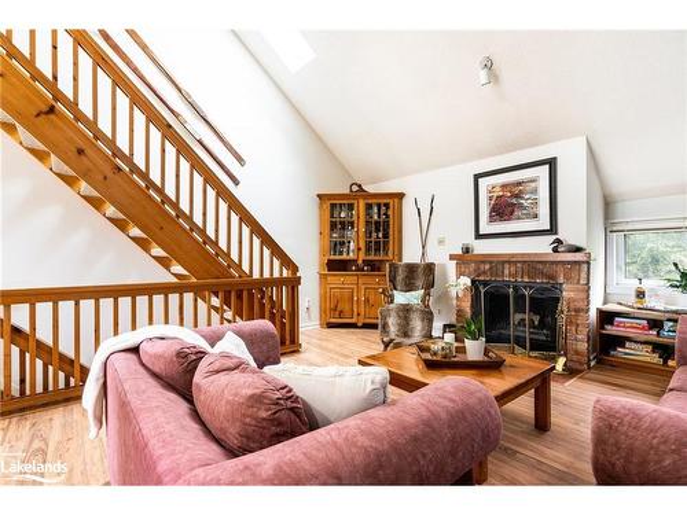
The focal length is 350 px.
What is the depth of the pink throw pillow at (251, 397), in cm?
82.7
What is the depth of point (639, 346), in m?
3.059
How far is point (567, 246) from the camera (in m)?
3.201
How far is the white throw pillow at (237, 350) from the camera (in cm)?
154.8
